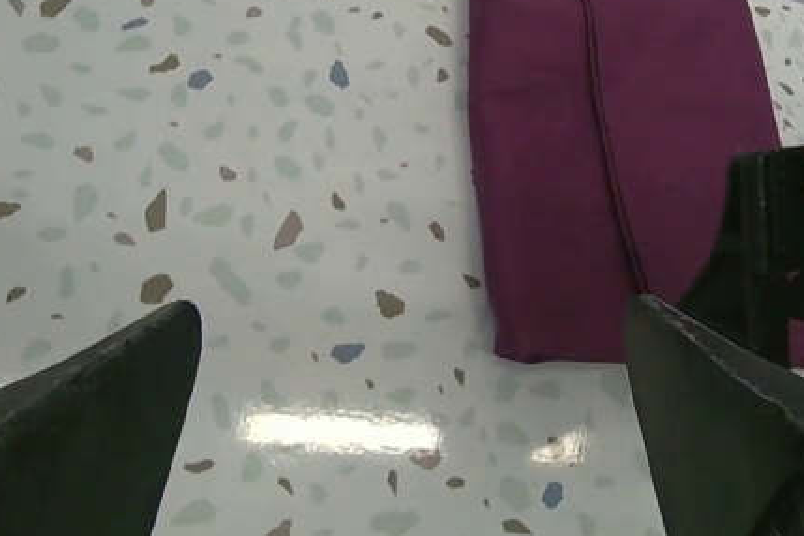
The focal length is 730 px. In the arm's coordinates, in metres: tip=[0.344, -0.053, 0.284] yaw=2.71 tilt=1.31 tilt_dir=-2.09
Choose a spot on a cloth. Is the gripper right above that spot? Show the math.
Cloth: pixel (617, 83)
Going straight down, the gripper lands at: (265, 450)
Error right in the image ~ 0.214 m
Error up in the image ~ 0.252 m
Image right, in the arm's axes = (cos(yaw), sin(yaw)) = (cos(2.71), sin(2.71)) = (-0.908, 0.418)
Image up, in the arm's axes = (-sin(yaw), cos(yaw)) = (-0.418, -0.908)
Move = error right * image right + error up * image up = 0.214 * (-0.908, 0.418) + 0.252 * (-0.418, -0.908) = (-0.300, -0.139) m
Goal = tip + move = (0.344, -0.053) + (-0.300, -0.139) = (0.044, -0.192) m
Length of the move = sqrt((-0.300)**2 + (-0.139)**2) = 0.331 m
Lined up (within 0.02 m)? 0.331 >= 0.02, so no
